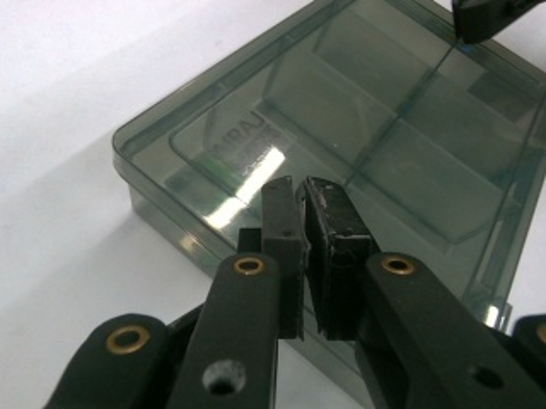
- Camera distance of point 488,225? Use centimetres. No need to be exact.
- roughly 20 centimetres
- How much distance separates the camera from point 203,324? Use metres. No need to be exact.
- roughly 0.06 metres
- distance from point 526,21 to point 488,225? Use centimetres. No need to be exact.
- roughly 24 centimetres
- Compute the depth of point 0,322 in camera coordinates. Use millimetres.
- roughly 122 millimetres
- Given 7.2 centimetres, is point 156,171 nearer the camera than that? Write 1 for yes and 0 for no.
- 0
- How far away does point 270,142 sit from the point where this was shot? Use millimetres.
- roughly 192 millimetres
